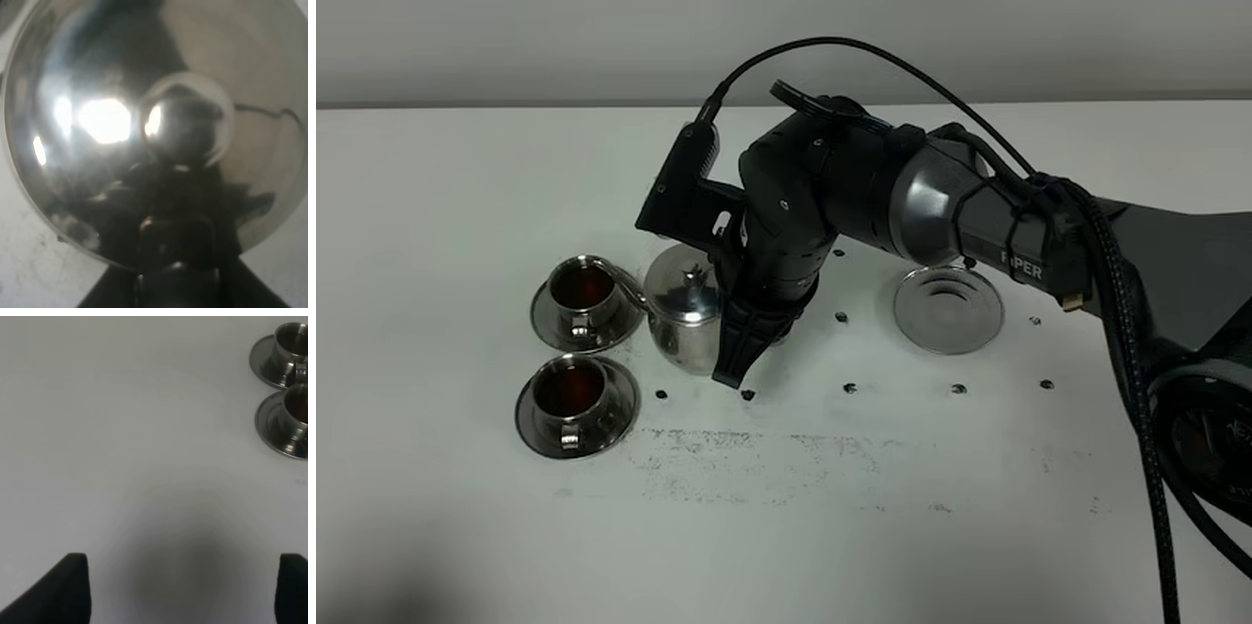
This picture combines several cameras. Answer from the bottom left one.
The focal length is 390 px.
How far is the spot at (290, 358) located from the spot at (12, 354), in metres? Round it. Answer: 0.37 metres
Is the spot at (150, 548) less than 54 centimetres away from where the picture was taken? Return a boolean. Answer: true
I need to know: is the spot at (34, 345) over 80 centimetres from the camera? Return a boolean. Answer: false
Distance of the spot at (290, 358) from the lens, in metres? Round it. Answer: 0.49 metres
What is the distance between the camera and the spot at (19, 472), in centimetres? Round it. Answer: 44 centimetres
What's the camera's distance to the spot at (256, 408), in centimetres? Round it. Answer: 50 centimetres
